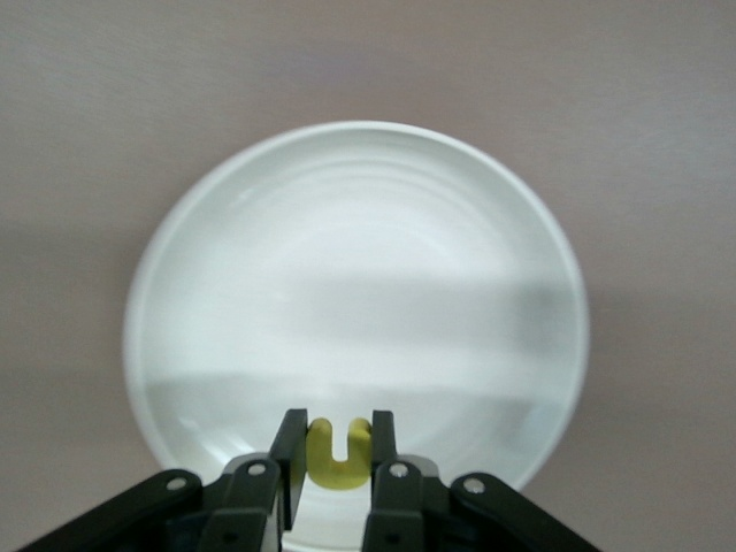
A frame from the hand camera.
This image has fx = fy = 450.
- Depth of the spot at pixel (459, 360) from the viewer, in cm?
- Depth: 21.7 cm.
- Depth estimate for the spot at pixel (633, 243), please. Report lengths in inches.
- 8.6 in, roughly.
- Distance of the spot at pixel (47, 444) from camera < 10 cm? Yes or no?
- No
